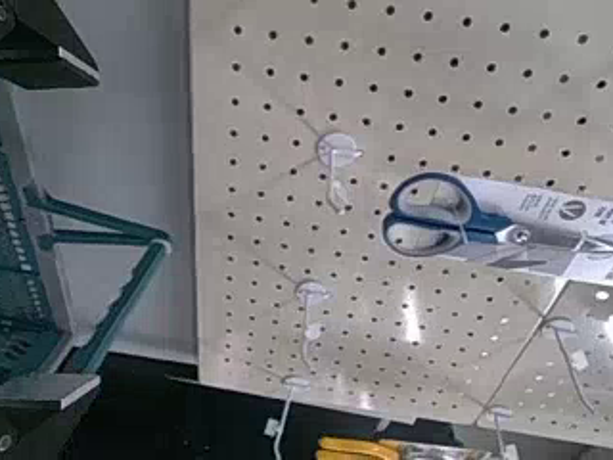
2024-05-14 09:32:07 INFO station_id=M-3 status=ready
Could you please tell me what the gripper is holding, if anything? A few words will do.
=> Nothing that can be seen
Tell me how far into the scene the scissors at pixel (502, 227) sits, measured from the camera. [cm] Answer in JSON.
=> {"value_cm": 30.5}
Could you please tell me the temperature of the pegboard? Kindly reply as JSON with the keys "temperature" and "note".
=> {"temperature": null, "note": "I can't tell the temperature from a photo."}
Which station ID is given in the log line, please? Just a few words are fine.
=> M-3
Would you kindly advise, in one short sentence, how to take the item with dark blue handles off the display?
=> Grip it gently by the handles and slide its card off the hook without bending it.
